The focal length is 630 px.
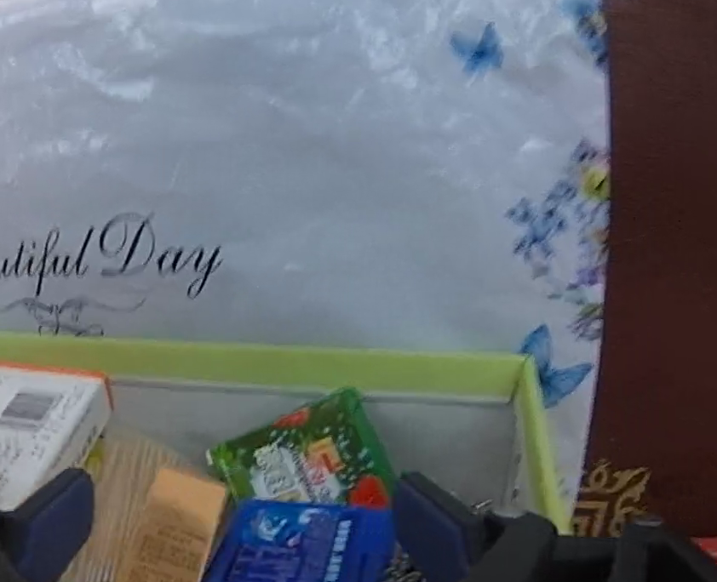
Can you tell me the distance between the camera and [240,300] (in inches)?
9.89

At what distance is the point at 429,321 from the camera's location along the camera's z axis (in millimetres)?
246

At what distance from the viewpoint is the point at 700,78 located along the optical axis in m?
0.209

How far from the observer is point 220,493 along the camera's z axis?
0.184 metres

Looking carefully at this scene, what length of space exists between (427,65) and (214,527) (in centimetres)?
17.2

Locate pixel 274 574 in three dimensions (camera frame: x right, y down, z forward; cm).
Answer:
(-2.2, 8.3, 17.2)

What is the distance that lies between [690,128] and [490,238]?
93 millimetres

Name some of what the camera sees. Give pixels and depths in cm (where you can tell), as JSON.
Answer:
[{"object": "orange carton", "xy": [167, 558]}, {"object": "green gum pack", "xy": [307, 456], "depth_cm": 23.1}, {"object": "blue gum box", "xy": [295, 575], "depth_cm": 17.2}, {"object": "toothpick tub", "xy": [124, 482], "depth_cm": 20.9}, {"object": "green-rimmed open box", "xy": [239, 356], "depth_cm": 25.2}]

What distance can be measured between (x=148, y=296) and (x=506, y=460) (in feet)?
0.534

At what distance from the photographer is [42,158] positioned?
242 millimetres

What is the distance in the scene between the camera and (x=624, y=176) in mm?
223

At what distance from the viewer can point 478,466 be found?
0.821 ft

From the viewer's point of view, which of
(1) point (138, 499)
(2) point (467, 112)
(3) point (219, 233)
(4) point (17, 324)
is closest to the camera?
(1) point (138, 499)

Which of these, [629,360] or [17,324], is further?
[17,324]

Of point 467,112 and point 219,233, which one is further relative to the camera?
point 219,233

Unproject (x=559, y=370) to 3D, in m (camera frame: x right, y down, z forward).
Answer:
(0.082, 0.031, 0.245)

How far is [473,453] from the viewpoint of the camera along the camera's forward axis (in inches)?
9.82

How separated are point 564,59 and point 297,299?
13.9cm
